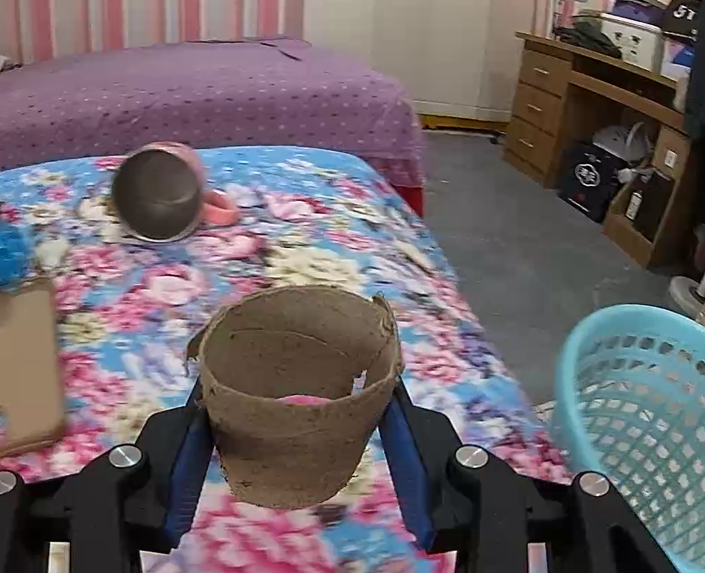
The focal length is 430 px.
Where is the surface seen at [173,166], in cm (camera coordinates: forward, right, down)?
(30.8, -14.0, -9.5)

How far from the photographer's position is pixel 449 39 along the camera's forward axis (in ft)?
7.43

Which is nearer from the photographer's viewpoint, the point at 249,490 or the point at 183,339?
the point at 249,490

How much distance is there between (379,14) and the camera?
2.07 m

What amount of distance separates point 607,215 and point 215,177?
5.844 feet

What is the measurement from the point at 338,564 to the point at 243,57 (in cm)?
157.2

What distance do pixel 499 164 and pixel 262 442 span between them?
2361 mm

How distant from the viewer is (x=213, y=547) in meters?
0.14

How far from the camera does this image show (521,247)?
1.44 meters

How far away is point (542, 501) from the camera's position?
69 millimetres

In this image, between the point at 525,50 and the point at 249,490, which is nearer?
the point at 249,490

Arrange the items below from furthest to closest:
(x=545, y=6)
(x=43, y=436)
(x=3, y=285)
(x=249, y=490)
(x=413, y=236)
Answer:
(x=545, y=6) → (x=413, y=236) → (x=3, y=285) → (x=43, y=436) → (x=249, y=490)

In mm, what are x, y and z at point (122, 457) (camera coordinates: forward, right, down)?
(68, -42, 33)

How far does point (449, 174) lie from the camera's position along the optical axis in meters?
1.95

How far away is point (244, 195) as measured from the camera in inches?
14.92

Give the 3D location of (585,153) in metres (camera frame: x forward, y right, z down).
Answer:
(1.739, 1.118, -0.603)

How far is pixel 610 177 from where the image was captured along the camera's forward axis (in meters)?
1.63

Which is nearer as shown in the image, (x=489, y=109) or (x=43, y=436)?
(x=43, y=436)

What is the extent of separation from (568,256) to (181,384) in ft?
4.99

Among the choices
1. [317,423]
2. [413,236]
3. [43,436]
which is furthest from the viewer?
[413,236]

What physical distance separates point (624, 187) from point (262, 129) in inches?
60.03

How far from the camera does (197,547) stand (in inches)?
5.64

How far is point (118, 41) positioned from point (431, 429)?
3.03 m
